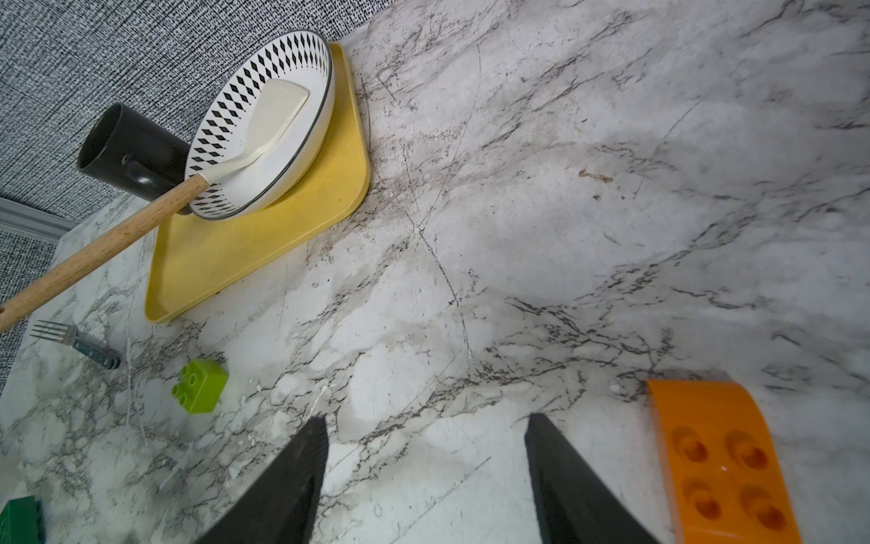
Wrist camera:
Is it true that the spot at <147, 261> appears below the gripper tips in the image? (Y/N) N
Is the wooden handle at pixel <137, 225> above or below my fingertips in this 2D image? above
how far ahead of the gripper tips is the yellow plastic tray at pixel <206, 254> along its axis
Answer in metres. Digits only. 0.249
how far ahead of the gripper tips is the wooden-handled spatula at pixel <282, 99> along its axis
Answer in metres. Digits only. 0.322
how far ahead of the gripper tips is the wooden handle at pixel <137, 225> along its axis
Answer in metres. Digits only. 0.199
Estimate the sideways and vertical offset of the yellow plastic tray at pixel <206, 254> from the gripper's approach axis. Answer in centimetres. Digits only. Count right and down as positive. (-24.9, 5.7)
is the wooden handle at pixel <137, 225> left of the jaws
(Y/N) Y
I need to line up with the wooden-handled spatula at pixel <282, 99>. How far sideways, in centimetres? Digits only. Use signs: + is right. -16.3
